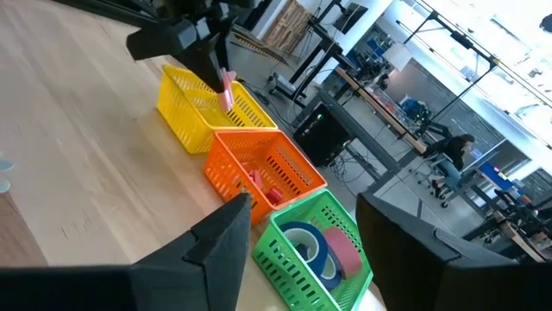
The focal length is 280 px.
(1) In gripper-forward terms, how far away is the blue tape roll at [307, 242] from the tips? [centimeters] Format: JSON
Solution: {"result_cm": 15.8}
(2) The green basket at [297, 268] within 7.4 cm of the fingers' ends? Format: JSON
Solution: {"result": false}
